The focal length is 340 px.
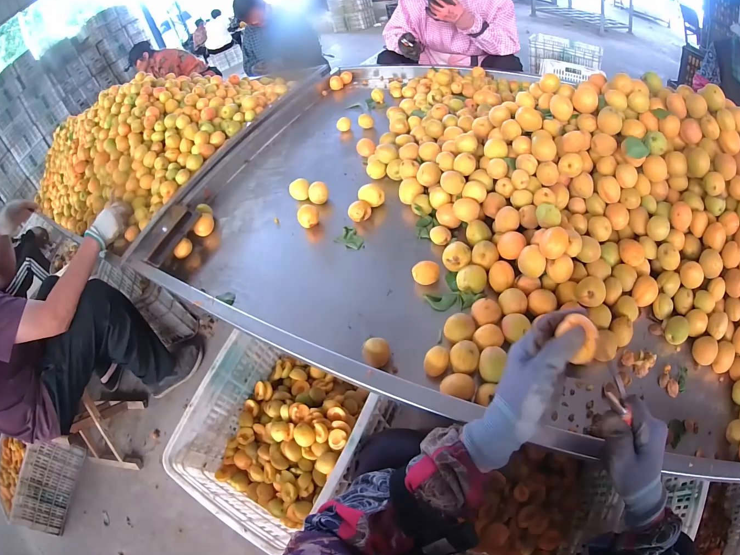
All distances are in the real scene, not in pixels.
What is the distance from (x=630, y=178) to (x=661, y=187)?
3.27 inches

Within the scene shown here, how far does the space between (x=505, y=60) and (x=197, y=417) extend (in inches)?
55.40

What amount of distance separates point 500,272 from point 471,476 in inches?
12.27

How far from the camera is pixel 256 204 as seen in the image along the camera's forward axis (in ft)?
2.525

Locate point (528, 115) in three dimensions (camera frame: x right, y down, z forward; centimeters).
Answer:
(29.0, -29.7, 52.1)

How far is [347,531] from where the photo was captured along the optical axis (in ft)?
0.803

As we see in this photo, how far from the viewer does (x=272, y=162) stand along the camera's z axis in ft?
2.908

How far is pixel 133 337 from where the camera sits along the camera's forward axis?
72.7 cm

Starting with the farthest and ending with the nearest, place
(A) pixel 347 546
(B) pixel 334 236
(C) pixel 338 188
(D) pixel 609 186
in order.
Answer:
(C) pixel 338 188 > (B) pixel 334 236 > (D) pixel 609 186 > (A) pixel 347 546

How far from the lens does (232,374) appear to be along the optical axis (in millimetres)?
721

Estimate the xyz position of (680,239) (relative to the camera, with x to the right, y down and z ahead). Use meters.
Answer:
(0.529, -0.065, 0.391)

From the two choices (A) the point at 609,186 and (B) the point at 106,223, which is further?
(B) the point at 106,223

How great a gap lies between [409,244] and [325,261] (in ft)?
0.510

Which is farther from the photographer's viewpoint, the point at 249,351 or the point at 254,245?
the point at 249,351

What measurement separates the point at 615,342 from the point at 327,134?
35.80 inches

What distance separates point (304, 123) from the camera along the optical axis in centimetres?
101.5

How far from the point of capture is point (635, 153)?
408 mm

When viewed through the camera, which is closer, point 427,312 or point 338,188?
point 427,312

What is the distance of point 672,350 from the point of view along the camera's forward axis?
0.365m

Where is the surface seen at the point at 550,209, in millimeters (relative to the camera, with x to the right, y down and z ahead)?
(276, -104, 460)

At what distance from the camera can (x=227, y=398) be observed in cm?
71.3

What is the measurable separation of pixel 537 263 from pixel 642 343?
227 mm

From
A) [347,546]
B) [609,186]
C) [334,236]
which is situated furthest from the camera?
[334,236]
